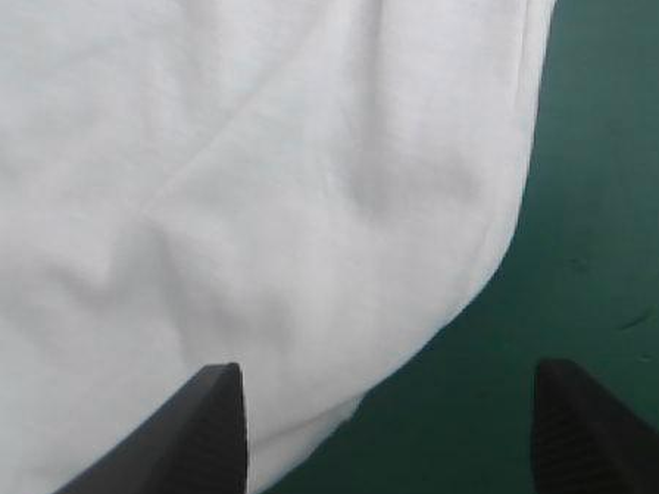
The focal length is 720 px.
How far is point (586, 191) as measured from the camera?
0.179 metres

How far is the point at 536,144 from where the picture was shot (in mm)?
178

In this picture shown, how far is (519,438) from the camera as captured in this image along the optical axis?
0.636 feet

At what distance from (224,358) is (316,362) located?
0.081 feet

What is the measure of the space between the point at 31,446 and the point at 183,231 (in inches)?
2.83

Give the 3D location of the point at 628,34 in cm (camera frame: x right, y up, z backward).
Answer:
(7.2, 5.1, -17.0)

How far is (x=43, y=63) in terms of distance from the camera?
0.181 meters

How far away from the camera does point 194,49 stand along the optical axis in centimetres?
17.2

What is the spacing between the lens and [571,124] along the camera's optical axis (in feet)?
0.576

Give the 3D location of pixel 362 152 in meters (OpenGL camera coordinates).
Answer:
(0.008, 0.023, -0.173)

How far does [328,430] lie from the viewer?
7.65 inches

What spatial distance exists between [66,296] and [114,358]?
0.065 feet

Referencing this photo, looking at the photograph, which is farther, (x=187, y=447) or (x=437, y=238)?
(x=437, y=238)

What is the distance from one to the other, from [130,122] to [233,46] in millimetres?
33

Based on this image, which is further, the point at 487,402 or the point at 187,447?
the point at 487,402

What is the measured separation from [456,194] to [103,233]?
0.089 metres

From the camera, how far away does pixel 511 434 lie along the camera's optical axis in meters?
0.194

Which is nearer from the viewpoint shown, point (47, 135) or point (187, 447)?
point (187, 447)

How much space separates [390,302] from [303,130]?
0.048 meters

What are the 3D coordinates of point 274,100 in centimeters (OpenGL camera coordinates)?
(-1.3, 3.5, -17.4)

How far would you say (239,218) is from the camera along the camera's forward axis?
0.593ft
